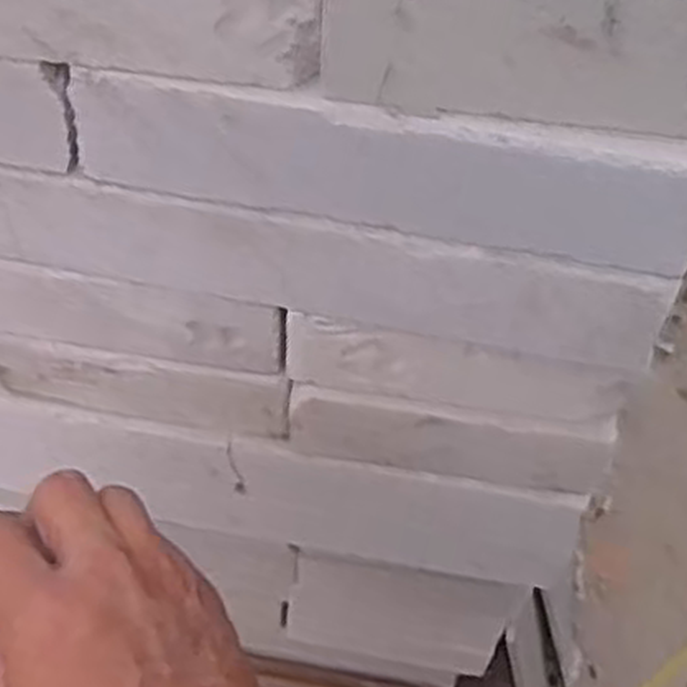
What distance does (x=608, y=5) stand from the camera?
37.1 centimetres

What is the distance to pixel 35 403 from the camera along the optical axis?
675 millimetres

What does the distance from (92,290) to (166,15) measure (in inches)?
8.34

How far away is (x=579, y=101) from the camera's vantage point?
1.351 ft

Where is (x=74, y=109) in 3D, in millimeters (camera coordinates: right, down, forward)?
(-126, -111, 453)

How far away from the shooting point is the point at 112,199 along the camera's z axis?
0.50 m

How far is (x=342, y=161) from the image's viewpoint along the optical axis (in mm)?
448

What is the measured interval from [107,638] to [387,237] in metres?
0.23

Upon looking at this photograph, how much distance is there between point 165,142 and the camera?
0.46 meters

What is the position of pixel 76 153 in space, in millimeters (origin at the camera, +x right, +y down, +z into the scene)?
(-131, -95, 478)

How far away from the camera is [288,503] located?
0.73 meters

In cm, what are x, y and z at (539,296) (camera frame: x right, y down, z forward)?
(9.7, -2.5, 49.6)

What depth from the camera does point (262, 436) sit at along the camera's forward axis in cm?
67.1

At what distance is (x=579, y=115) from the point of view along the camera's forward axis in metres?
0.42

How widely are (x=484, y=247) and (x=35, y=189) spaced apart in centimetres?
22.7
